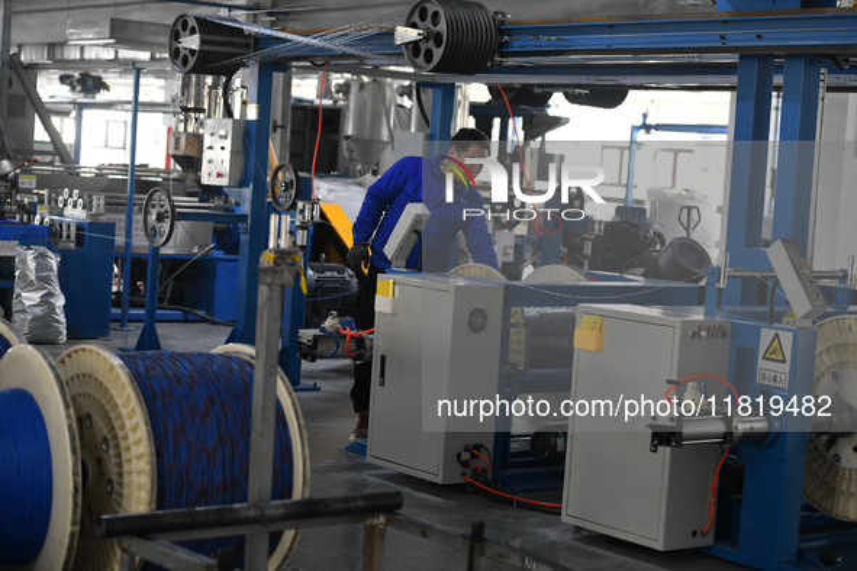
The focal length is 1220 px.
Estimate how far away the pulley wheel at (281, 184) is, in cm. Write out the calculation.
Edge pixels: (283, 162), (283, 212)
Actual span ≈ 36.9 cm
Apparent span = 212 - 162 = 50 px
Distance = focal length × actual span / apparent span = 1220 × 36.9 / 50 = 900.4 cm
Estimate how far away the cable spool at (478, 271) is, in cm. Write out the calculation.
Edge pixels: (449, 272), (507, 279)
Actual span ≈ 32.1 cm
Apparent span = √((507 - 449)² + (279 - 272)²) = 58 px
Distance = focal length × actual span / apparent span = 1220 × 32.1 / 58 = 675.2 cm
